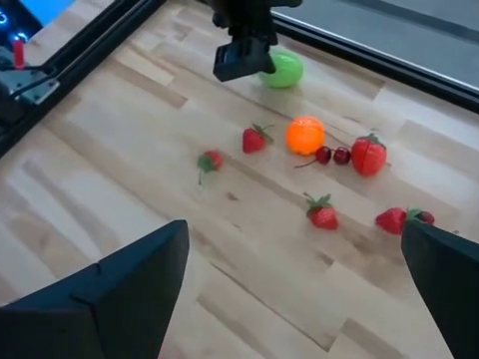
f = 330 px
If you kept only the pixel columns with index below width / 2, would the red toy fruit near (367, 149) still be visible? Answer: No
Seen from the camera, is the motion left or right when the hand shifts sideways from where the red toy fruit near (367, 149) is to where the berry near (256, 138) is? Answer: Left
